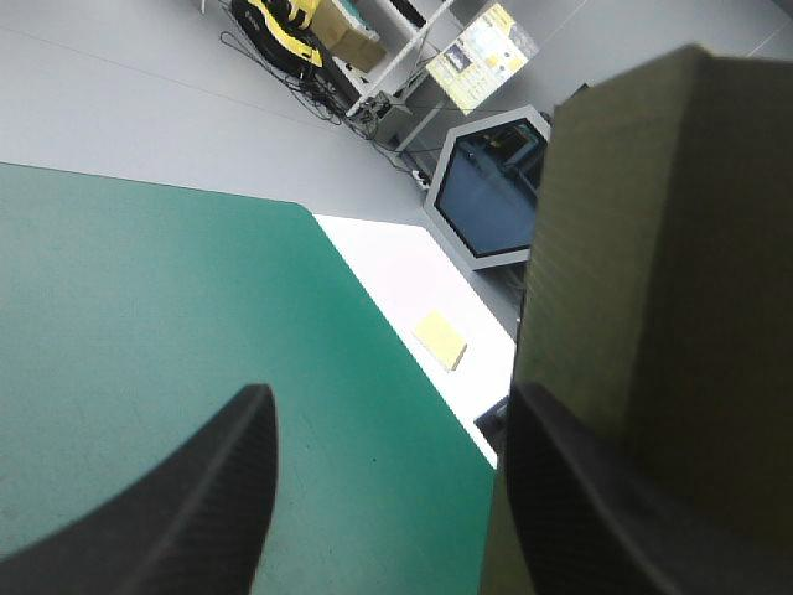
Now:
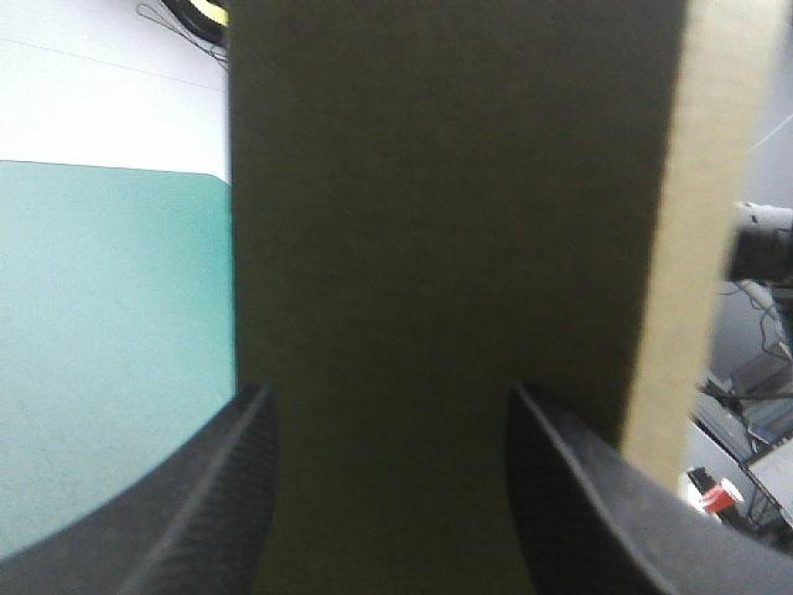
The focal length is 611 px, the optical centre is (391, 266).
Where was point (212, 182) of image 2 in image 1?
[298, 210]
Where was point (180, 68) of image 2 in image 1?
[258, 97]
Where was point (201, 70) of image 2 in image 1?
[277, 99]
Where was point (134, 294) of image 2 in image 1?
[232, 315]
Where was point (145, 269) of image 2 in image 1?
[242, 292]
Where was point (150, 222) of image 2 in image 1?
[247, 247]
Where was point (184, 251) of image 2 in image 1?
[275, 276]
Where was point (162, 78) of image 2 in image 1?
[242, 105]
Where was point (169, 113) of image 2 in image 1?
[245, 139]
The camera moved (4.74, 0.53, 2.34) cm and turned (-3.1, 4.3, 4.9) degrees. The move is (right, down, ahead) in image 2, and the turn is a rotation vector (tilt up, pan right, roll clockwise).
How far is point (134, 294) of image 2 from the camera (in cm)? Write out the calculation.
Same point in image 1: (232, 315)
Lens distortion: small
With the camera's turn undone = (232, 315) rotated by (3.1, -4.3, -4.9) degrees = (186, 298)
Shift in x = 186 − 134 = 52 px
Pixels from centre = 186 − 391 = -205 px
Depth = (focal length × move right − pixels from centre × move ahead) / shift = (611 × 4.74 − (-205) × 2.34) / 52 = (2896.14 − (-479.7)) / 52 = 3375.84 / 52 = 64.9 cm
